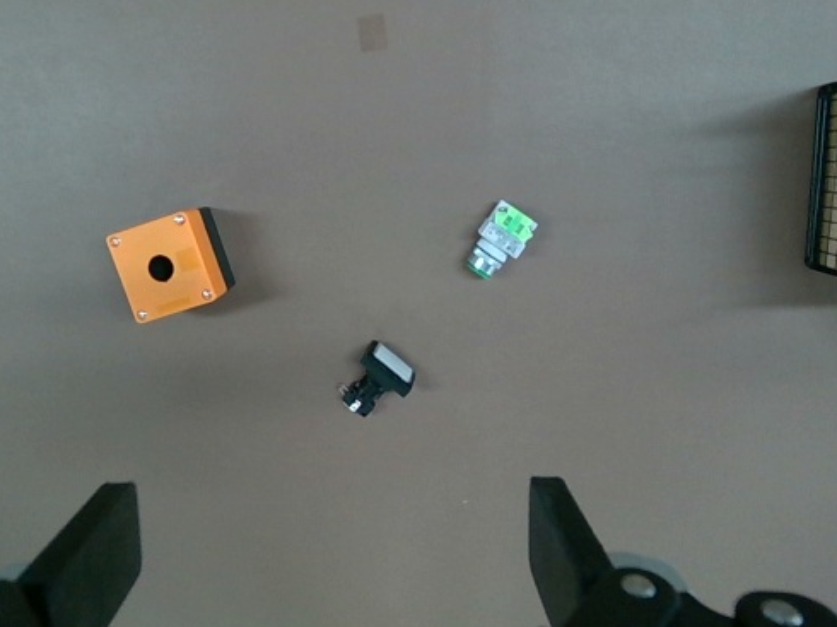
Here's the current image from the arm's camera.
For the white-green part without red cap, is its width over 2.5 in? Return a boolean.
false
camera to the white-green part without red cap distance pls
I need it in inches. Roughly is fine. Answer in a sentence.
From where the picture was taken, the white-green part without red cap is about 22 in away.
